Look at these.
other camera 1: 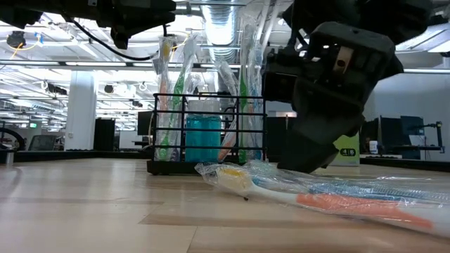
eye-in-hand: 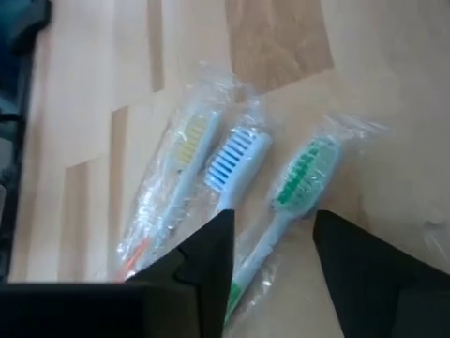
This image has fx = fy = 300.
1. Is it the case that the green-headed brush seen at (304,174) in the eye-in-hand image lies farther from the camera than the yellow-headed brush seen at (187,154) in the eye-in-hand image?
No
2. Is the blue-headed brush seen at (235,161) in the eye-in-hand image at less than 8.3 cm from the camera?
No
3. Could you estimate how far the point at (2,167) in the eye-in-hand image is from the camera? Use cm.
24.0 cm
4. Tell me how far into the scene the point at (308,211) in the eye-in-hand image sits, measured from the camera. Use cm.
11.0 cm
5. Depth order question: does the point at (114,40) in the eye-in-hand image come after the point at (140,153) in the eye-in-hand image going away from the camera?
Yes
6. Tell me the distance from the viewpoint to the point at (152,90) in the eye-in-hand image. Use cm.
17.5 cm
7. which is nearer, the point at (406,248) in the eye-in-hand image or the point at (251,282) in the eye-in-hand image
The point at (406,248) in the eye-in-hand image
